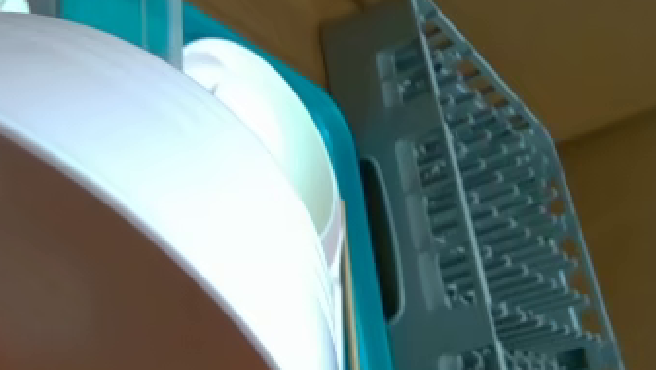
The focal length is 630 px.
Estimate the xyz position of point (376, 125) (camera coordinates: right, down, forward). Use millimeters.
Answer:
(45, -55, 585)

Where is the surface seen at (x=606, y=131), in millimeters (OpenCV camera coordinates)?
(544, -105, 1227)

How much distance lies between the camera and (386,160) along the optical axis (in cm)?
56.9

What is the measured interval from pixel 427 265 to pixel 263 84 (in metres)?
0.198

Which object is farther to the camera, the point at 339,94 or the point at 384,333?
the point at 339,94

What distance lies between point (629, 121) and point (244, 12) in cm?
93.3

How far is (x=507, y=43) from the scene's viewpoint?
88.2cm

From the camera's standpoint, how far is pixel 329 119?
1.876 feet

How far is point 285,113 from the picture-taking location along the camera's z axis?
48.8 cm

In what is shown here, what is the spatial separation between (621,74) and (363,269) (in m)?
0.697

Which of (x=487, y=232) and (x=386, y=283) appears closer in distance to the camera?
(x=386, y=283)

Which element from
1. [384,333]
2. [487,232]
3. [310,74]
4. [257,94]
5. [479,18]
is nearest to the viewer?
[257,94]

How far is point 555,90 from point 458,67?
1.074 ft

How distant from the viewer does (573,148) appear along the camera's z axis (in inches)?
49.39

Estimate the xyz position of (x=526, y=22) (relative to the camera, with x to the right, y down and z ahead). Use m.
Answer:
(0.267, -0.219, 0.846)

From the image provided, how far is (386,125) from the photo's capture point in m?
0.579

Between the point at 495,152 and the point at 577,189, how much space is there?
0.499m

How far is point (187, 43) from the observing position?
0.413 meters

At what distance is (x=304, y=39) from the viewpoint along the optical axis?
611 millimetres

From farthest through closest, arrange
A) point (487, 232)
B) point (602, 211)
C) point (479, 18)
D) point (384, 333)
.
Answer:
point (602, 211) → point (479, 18) → point (487, 232) → point (384, 333)

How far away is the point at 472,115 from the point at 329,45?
234mm

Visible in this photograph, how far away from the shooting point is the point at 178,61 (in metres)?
0.264

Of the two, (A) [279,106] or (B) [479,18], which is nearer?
(A) [279,106]
